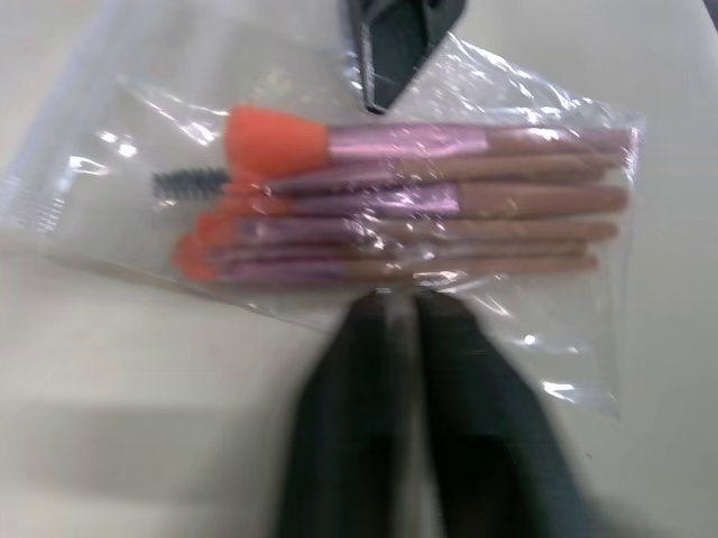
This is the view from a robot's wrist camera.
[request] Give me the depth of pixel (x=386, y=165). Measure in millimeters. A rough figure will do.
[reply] 104
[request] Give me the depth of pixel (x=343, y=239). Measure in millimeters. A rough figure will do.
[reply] 100
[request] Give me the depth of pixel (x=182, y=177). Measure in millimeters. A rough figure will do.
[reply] 115
